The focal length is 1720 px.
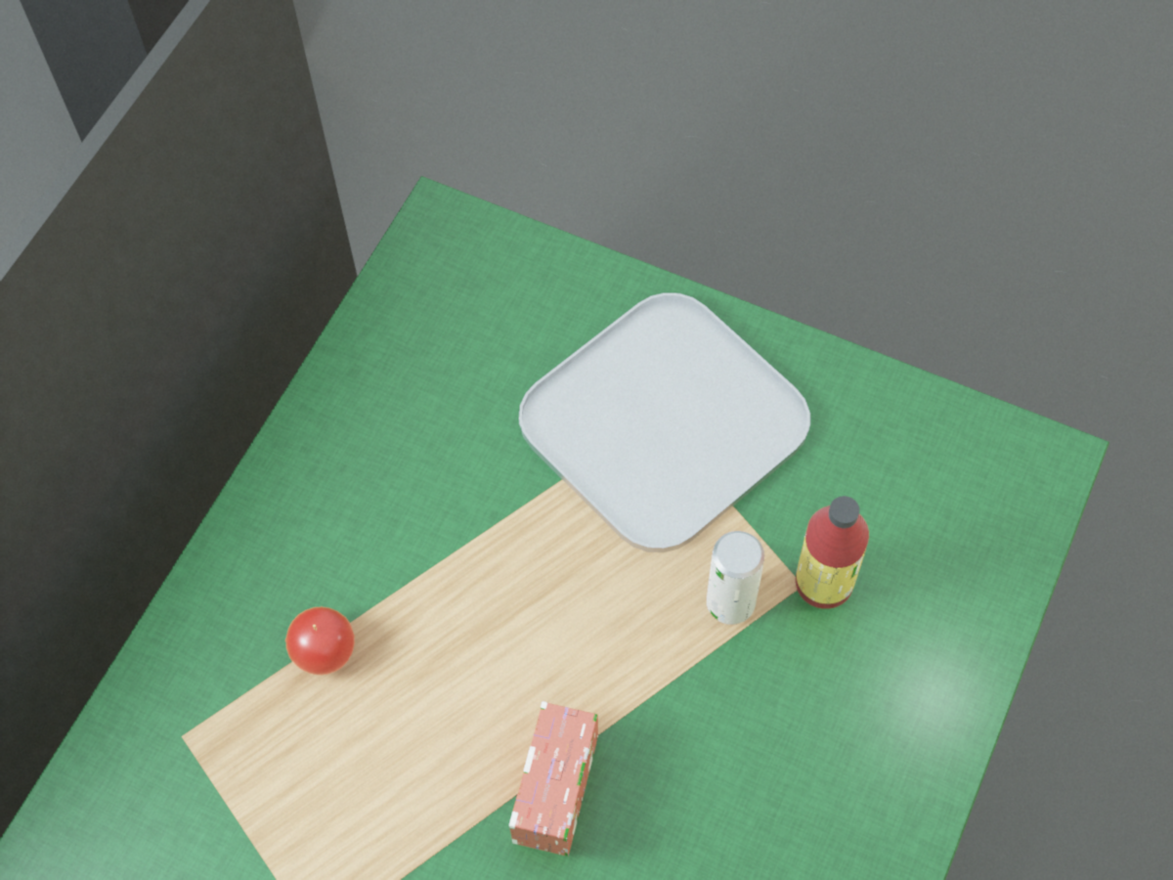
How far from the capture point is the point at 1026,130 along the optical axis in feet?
10.778

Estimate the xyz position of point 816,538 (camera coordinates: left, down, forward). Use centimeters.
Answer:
(-23.5, 10.0, 175.8)

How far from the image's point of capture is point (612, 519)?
1.920m

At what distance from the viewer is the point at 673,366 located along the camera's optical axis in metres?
2.012

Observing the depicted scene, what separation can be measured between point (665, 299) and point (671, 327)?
3.8cm

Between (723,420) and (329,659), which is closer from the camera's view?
(329,659)

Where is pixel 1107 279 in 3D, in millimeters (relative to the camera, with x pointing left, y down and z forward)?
(-945, -292, 3126)

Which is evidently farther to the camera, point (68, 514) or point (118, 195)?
point (68, 514)

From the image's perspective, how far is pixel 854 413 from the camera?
198.5 centimetres

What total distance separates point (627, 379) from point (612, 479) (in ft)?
0.429

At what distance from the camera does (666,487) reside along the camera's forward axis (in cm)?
193.8

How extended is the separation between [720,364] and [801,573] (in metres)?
0.296

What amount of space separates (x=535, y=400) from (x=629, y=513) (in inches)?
7.14

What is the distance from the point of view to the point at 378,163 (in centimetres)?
326.6

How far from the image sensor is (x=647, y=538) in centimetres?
190.9

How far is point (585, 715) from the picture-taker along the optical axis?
1747 millimetres
